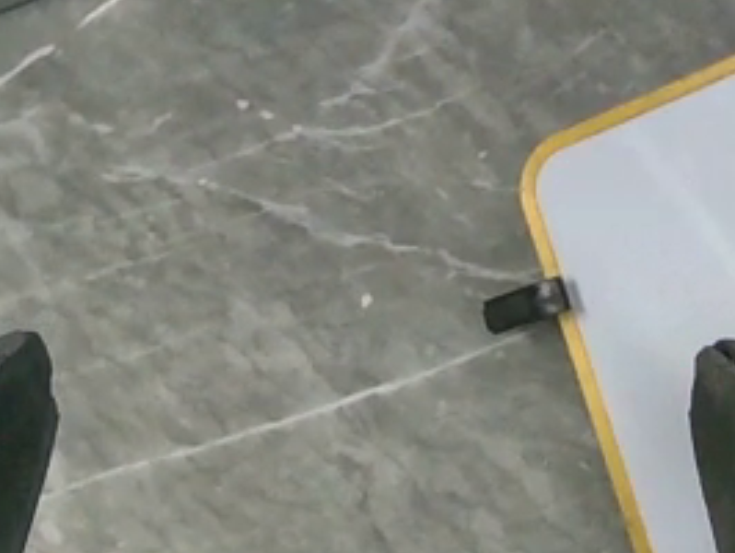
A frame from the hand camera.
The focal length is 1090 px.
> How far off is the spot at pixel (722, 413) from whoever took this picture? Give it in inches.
5.4 inches.
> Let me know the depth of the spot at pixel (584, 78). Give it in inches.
Estimated at 17.2 inches.
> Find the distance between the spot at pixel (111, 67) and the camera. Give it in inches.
About 17.2 inches from the camera.
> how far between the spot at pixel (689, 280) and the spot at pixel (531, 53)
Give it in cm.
Somewhere around 12.6 centimetres.
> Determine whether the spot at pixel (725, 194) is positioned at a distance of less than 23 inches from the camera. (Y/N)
Y
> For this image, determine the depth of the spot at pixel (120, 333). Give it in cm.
The depth is 41.4 centimetres.
